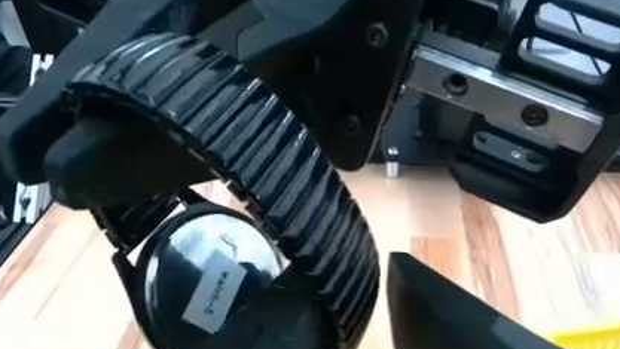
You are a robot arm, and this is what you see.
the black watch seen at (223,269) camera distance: 10.8 centimetres
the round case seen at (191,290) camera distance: 10.7 centimetres
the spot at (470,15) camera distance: 12.3 centimetres
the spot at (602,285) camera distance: 33.9 centimetres
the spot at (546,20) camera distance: 12.0 centimetres
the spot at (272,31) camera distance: 9.8 centimetres
